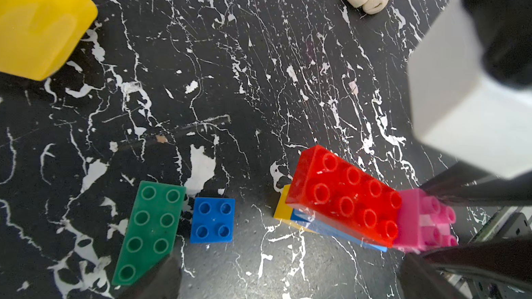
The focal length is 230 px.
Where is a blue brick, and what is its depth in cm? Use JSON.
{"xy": [212, 227], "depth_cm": 17.6}
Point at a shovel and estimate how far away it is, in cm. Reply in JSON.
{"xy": [33, 15], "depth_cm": 17.1}
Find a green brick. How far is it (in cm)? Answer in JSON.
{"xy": [148, 241], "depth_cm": 15.7}
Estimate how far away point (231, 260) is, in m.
0.194
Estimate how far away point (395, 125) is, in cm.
32.3
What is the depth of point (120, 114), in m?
0.185
